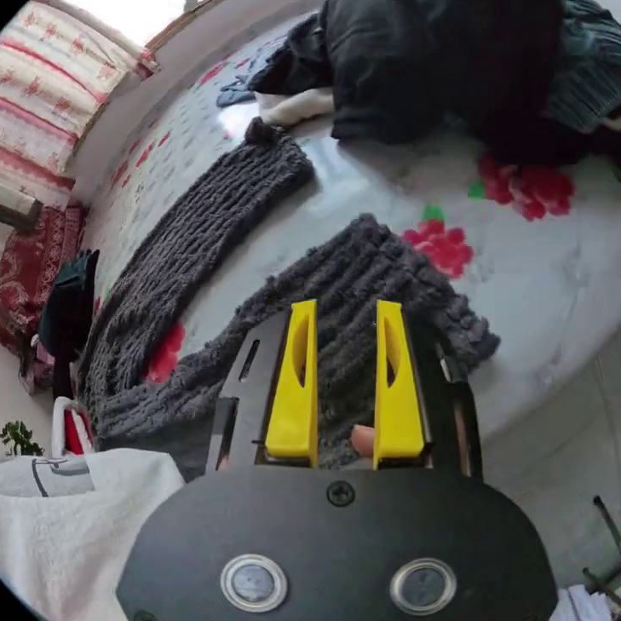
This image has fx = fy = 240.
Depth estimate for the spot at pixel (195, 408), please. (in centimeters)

29.1

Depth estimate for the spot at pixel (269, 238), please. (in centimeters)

34.7

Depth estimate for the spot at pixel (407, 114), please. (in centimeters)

20.5

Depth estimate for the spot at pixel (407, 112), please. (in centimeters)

20.4

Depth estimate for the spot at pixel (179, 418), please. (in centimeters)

30.6

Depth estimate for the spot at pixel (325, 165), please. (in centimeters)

33.3

